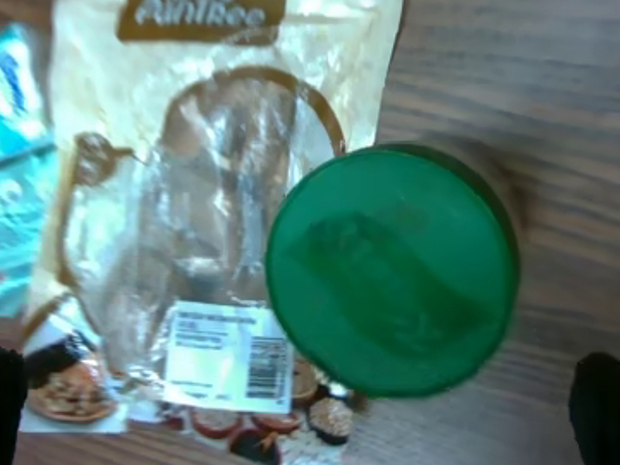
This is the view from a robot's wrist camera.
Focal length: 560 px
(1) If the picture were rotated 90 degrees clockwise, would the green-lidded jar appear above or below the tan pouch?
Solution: below
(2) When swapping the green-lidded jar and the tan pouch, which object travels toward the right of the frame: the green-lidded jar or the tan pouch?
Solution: the tan pouch
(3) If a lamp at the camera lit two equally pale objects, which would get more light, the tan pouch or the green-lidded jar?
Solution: the green-lidded jar
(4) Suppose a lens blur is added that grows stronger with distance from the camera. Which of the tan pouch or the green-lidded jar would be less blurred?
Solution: the green-lidded jar
